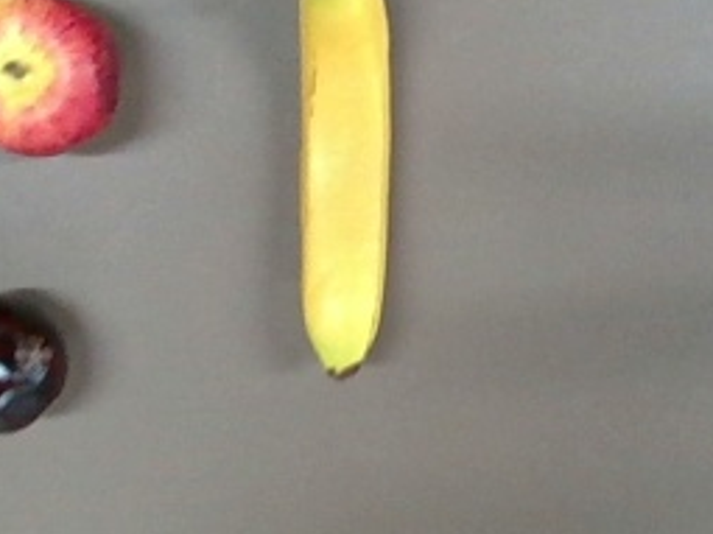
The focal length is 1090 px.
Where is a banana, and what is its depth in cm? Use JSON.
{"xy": [345, 160], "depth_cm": 46.5}
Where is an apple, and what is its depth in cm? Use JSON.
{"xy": [32, 68], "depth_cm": 43.0}
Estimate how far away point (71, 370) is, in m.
0.51
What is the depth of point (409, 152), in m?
0.52
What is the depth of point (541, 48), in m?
0.52
